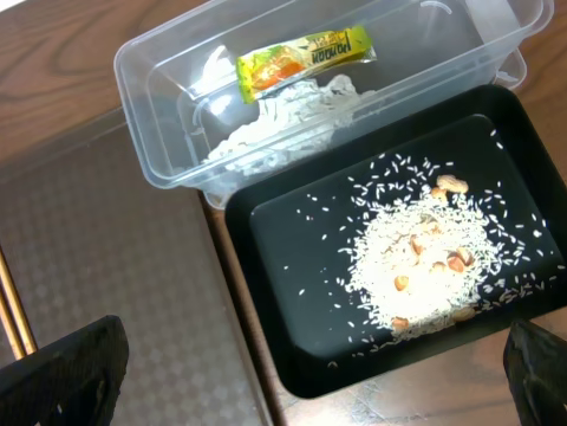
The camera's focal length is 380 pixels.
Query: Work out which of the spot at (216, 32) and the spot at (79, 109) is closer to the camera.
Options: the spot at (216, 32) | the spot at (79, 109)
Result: the spot at (216, 32)
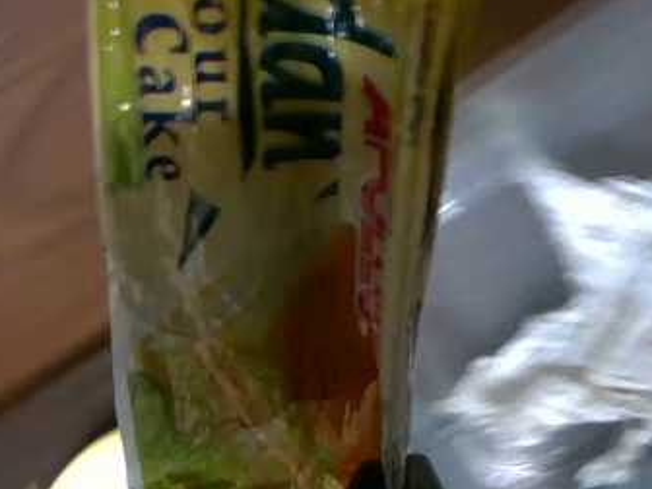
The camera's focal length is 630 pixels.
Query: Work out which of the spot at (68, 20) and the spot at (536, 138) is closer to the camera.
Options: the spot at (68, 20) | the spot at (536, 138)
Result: the spot at (536, 138)
